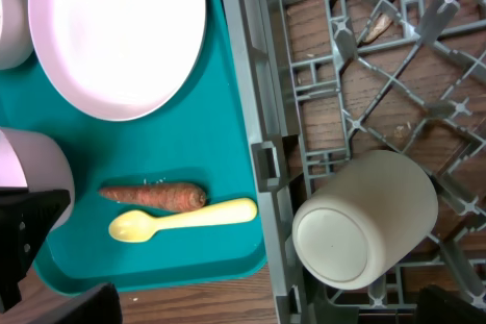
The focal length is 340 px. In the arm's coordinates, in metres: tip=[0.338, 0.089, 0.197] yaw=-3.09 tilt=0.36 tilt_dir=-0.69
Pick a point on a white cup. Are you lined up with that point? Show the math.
White cup: at (365, 219)
Spot straight below the gripper: (313, 210)
Offset right in the image ~ 0.027 m
Offset up in the image ~ 0.000 m
Image right, in the arm's axes = (cos(yaw), sin(yaw)) = (cos(-3.09), sin(-3.09)) = (-0.999, -0.052)
Image up, in the arm's axes = (-sin(yaw), cos(yaw)) = (0.052, -0.999)
Move = offset right * image right + offset up * image up = 0.027 * (-0.999, -0.052) + 0.000 * (0.052, -0.999) = (-0.027, -0.001) m
New position = tip + move = (0.338, 0.089) + (-0.027, -0.001) = (0.311, 0.088) m
Length of the move = sqrt((-0.027)**2 + (-0.001)**2) = 0.027 m
Lined up (within 0.02 m)? 0.027 >= 0.02, so no
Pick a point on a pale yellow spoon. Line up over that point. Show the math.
Pale yellow spoon: at (134, 226)
Spot straight below the gripper: (313, 210)
Offset right in the image ~ -0.192 m
Offset up in the image ~ -0.060 m
Image right, in the arm's axes = (cos(yaw), sin(yaw)) = (cos(-3.09), sin(-3.09)) = (-0.999, -0.052)
Image up, in the arm's axes = (-sin(yaw), cos(yaw)) = (0.052, -0.999)
Move = offset right * image right + offset up * image up = -0.192 * (-0.999, -0.052) + (-0.060) * (0.052, -0.999) = (0.189, 0.070) m
New position = tip + move = (0.338, 0.089) + (0.189, 0.070) = (0.527, 0.159) m
Length of the move = sqrt(0.189**2 + 0.070**2) = 0.202 m
Already lined up (within 0.02 m)? 0.202 >= 0.02, so no
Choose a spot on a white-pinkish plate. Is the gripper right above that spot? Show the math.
White-pinkish plate: at (118, 39)
Spot straight below the gripper: (313, 210)
Offset right in the image ~ -0.204 m
Offset up in the image ~ 0.121 m
Image right, in the arm's axes = (cos(yaw), sin(yaw)) = (cos(-3.09), sin(-3.09)) = (-0.999, -0.052)
Image up, in the arm's axes = (-sin(yaw), cos(yaw)) = (0.052, -0.999)
Move = offset right * image right + offset up * image up = -0.204 * (-0.999, -0.052) + 0.121 * (0.052, -0.999) = (0.210, -0.110) m
New position = tip + move = (0.338, 0.089) + (0.210, -0.110) = (0.548, -0.021) m
Length of the move = sqrt(0.210**2 + (-0.110)**2) = 0.237 m
Lined up (within 0.02 m)? 0.237 >= 0.02, so no
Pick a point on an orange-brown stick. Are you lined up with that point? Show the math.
Orange-brown stick: at (178, 198)
Spot straight below the gripper: (313, 210)
Offset right in the image ~ -0.133 m
Offset up in the image ~ -0.024 m (measured in the arm's xy plane; from this camera angle, the point appears above the landing spot)
Image right, in the arm's axes = (cos(yaw), sin(yaw)) = (cos(-3.09), sin(-3.09)) = (-0.999, -0.052)
Image up, in the arm's axes = (-sin(yaw), cos(yaw)) = (0.052, -0.999)
Move = offset right * image right + offset up * image up = -0.133 * (-0.999, -0.052) + (-0.024) * (0.052, -0.999) = (0.132, 0.031) m
New position = tip + move = (0.338, 0.089) + (0.132, 0.031) = (0.470, 0.120) m
Length of the move = sqrt(0.132**2 + 0.031**2) = 0.136 m
Lined up (within 0.02 m)? 0.136 >= 0.02, so no
